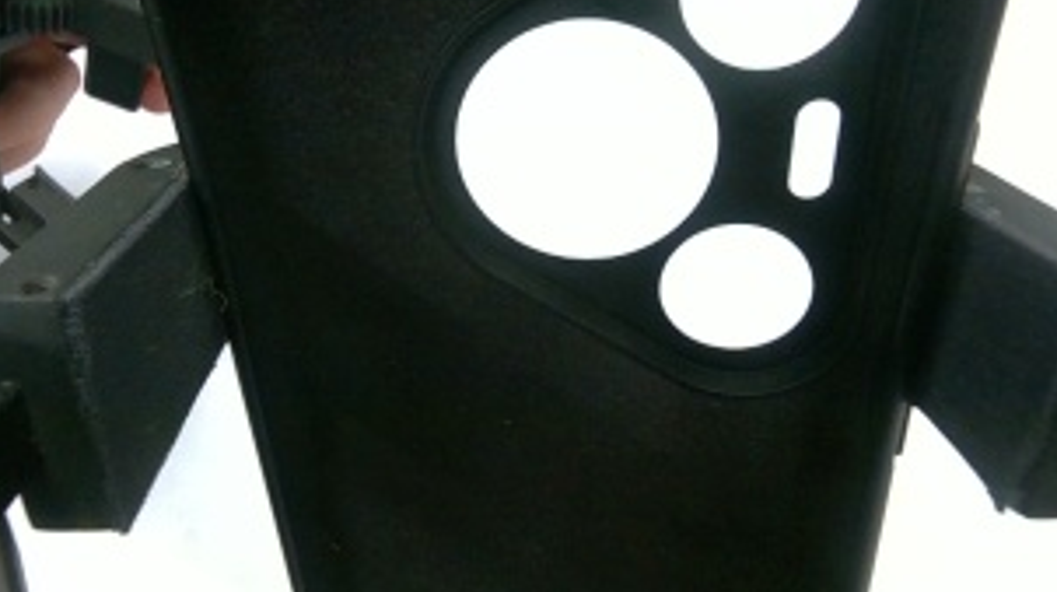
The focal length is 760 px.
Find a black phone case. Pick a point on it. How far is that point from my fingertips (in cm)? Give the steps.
Where the fingertips would meet: at (541, 254), depth ~ 11.2 cm
Black phone case: at (537, 460), depth ~ 9.5 cm
Forward = object depth - fingertip depth = 9.5 - 11.2 = -1.7 cm
Right of the fingertips ~ -0.2 cm
Down from the fingertips ~ 2.4 cm
Distance = sqrt(forward**2 + right**2 + down**2) = sqrt((-1.7)**2 + (-0.2)**2 + 2.4**2) = 2.9 cm
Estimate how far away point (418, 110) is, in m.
0.080
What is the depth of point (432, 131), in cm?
8.1
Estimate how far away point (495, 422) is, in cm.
9.3
